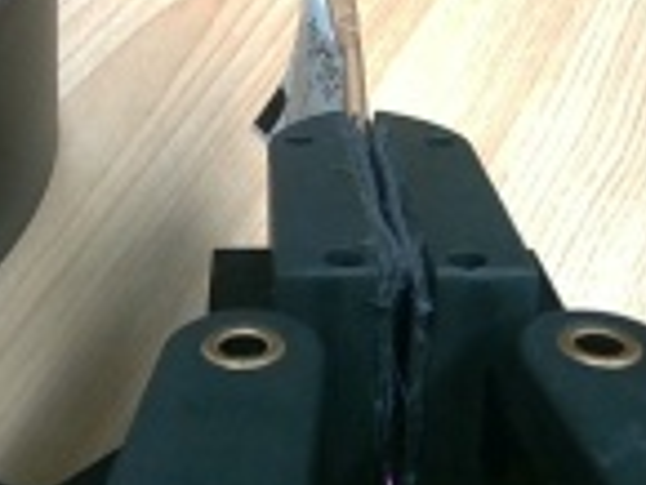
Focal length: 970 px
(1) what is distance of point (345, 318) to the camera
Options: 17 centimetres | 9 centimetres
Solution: 9 centimetres
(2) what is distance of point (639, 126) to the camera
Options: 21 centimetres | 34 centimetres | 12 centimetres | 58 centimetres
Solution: 21 centimetres
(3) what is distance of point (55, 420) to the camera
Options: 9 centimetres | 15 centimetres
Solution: 15 centimetres
